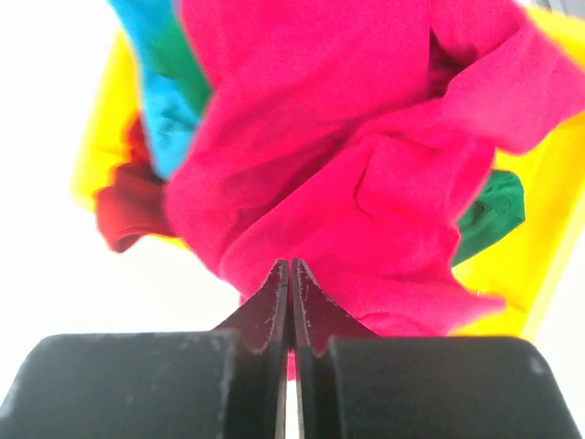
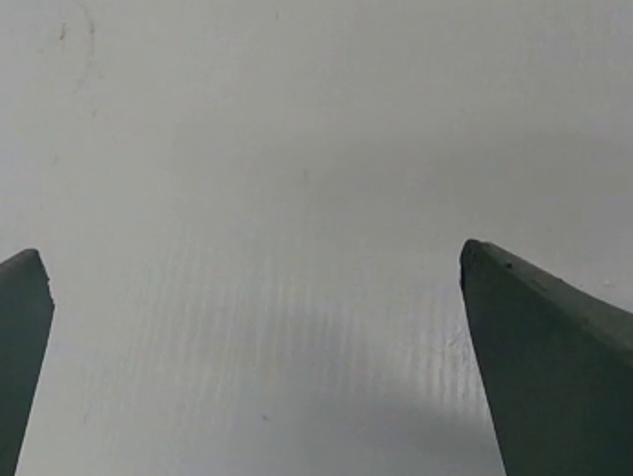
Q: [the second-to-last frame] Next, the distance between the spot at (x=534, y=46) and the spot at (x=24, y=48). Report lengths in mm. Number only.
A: 438
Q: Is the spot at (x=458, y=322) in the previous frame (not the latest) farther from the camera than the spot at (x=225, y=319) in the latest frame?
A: No.
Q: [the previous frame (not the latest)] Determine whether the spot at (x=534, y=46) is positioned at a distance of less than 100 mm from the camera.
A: No.
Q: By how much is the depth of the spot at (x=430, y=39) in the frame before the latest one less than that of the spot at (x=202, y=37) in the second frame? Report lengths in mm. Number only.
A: 86
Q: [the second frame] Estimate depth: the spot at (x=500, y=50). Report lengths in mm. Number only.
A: 240
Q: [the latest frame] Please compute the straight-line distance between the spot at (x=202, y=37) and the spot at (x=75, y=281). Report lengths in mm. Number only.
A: 109
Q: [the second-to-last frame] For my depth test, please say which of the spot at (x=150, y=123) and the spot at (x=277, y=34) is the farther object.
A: spot at (x=150, y=123)
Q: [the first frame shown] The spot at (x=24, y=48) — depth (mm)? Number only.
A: 354
